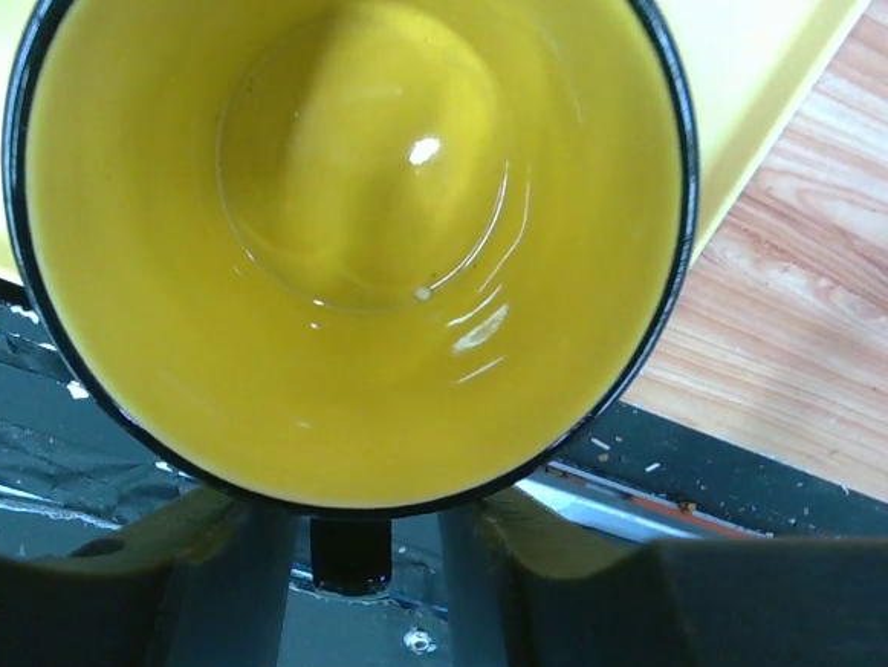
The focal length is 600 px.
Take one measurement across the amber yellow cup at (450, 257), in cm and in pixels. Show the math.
True span ≈ 8.6 cm
Endpoints: (17, 257), (687, 257)
Span in pixels = 687 − 17 = 670 px
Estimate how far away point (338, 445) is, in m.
0.095
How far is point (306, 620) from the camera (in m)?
0.219
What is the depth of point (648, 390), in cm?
18.7
